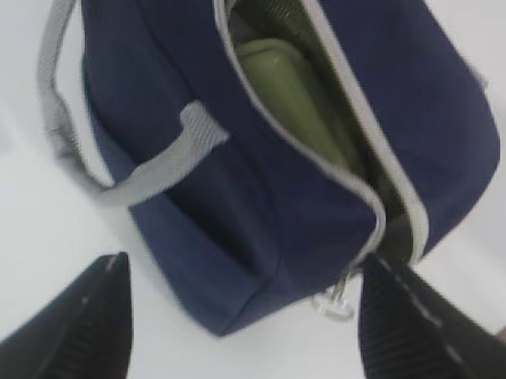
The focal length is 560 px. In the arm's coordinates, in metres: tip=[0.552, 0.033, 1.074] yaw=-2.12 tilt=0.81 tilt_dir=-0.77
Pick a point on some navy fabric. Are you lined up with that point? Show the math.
Navy fabric: at (255, 233)
Spot straight below the gripper: (144, 363)
Offset right in the image ≈ 0.032 m
Offset up in the image ≈ 0.045 m
Image right, in the arm's axes = (cos(yaw), sin(yaw)) = (cos(-2.12), sin(-2.12)) = (-0.522, -0.853)
Image up, in the arm's axes = (-sin(yaw), cos(yaw)) = (0.853, -0.522)
Move = offset right · image right + offset up · image up = 0.032 · (-0.522, -0.853) + 0.045 · (0.853, -0.522) = (0.022, -0.051) m
Target = tip + move = (0.552, 0.033) + (0.022, -0.051) = (0.574, -0.018) m
Length of the move = √(0.022² + (-0.051)²) = 0.056 m
Lined up (within 0.02 m)? 0.056 ≥ 0.02, so no
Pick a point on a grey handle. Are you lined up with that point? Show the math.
Grey handle: at (203, 134)
Spot straight below the gripper: (144, 363)
Offset right in the image ≈ 0.001 m
Offset up in the image ≈ 0.073 m
Image right, in the arm's axes = (cos(yaw), sin(yaw)) = (cos(-2.12), sin(-2.12)) = (-0.522, -0.853)
Image up, in the arm's axes = (-sin(yaw), cos(yaw)) = (0.853, -0.522)
Move = offset right · image right + offset up · image up = 0.001 · (-0.522, -0.853) + 0.073 · (0.853, -0.522) = (0.062, -0.039) m
Target = tip + move = (0.552, 0.033) + (0.062, -0.039) = (0.614, -0.006) m
Length of the move = √(0.062² + (-0.039)²) = 0.073 m
Lined up (within 0.02 m)? 0.073 ≥ 0.02, so no
